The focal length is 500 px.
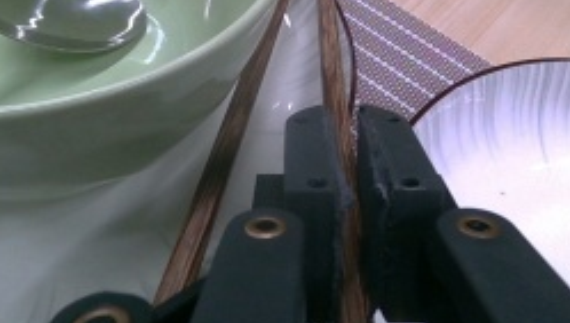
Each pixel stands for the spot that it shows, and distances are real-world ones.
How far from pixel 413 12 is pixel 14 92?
16.7cm

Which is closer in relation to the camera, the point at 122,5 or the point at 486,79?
the point at 486,79

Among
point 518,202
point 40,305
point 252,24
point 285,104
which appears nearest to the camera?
point 252,24

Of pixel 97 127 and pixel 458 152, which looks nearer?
pixel 97 127

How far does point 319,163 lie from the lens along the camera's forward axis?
0.09 meters

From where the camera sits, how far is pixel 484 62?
21.1 cm

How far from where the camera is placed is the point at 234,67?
89 millimetres

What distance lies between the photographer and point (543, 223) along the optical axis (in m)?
0.15

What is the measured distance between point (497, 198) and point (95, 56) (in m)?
0.14

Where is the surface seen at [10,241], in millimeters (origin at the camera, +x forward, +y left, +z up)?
(139, 75, -22)

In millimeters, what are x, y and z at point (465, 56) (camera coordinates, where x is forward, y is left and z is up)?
(212, -79, 46)

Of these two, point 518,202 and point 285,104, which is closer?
point 518,202

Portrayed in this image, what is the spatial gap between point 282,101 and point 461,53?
0.293 feet

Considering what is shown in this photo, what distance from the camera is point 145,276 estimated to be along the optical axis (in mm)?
139

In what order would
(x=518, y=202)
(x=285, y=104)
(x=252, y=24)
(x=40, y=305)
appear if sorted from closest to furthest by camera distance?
(x=252, y=24) < (x=40, y=305) < (x=518, y=202) < (x=285, y=104)

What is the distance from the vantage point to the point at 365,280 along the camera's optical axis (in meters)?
0.09

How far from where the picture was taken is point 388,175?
8.1 cm

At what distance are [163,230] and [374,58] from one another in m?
0.11

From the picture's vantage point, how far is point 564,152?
162 millimetres

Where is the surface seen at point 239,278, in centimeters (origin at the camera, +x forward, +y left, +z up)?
(6.3, 0.6, -1.4)

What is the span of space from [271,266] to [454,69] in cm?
16.7

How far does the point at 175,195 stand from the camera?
0.496 feet

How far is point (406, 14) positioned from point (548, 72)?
0.08 meters
